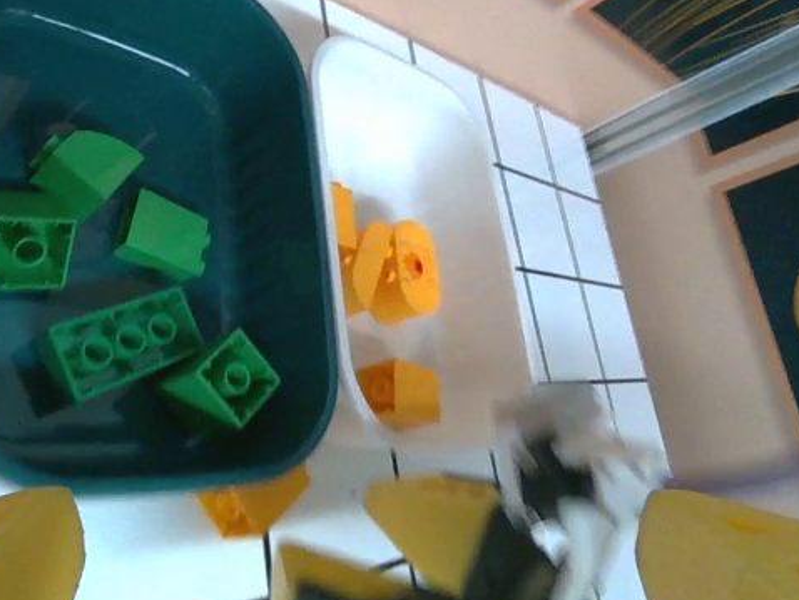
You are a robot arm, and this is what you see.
(1) How far is the green lego located at x=94, y=353 displaced sideways from the gripper fingers?
Solution: 10.9 cm left.
(2) Lateral offset direction of the small green brick located at x=221, y=390 relative to the TCP: left or right?
Solution: Left.
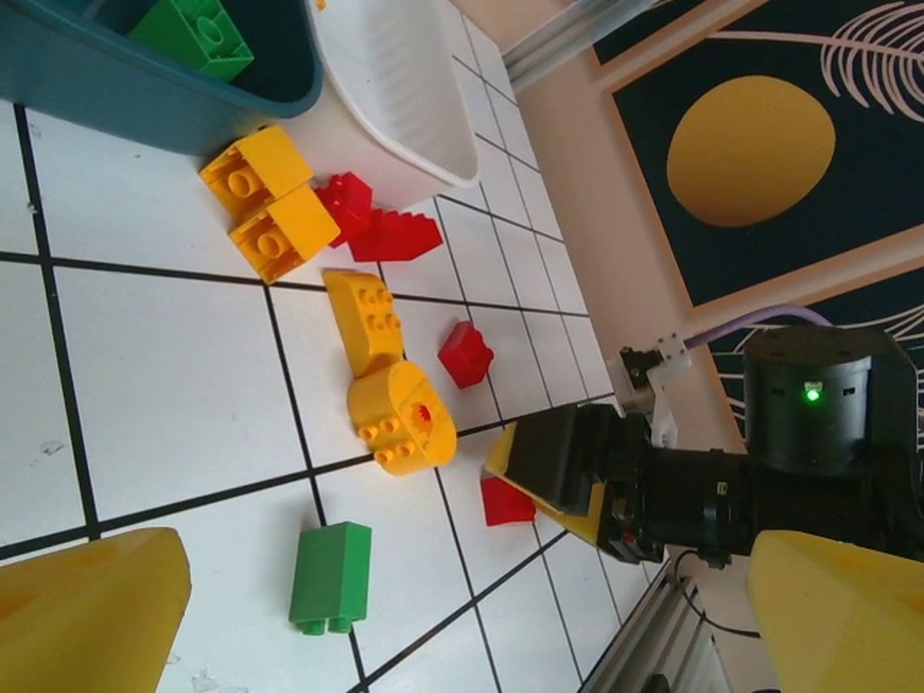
(3) How far is the green lego located at x=332, y=563 displaced sideways from the gripper fingers?
Solution: 5.6 cm left.
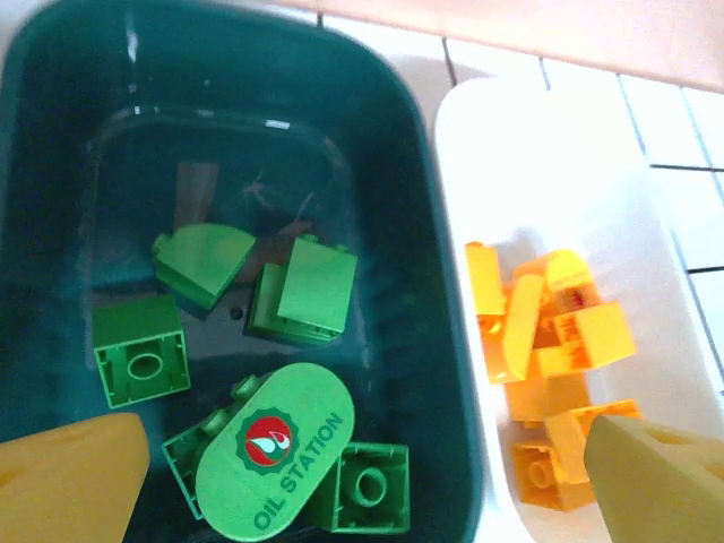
(4) How far is the white container located at x=544, y=174 displaced sideways from the gripper fingers?
Solution: 12.7 cm right.
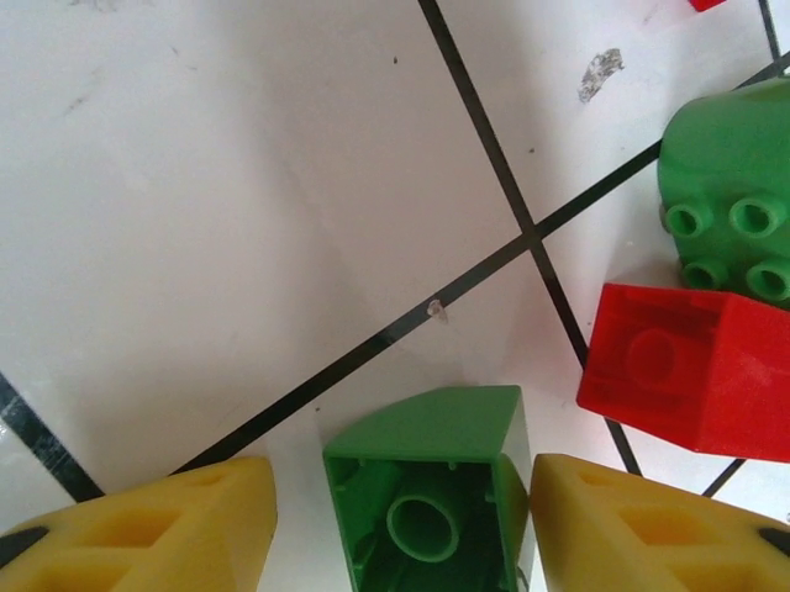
(5) How far is the red lego located at x=689, y=364 displaced sideways from the gripper fingers?
Solution: 5.8 cm right.
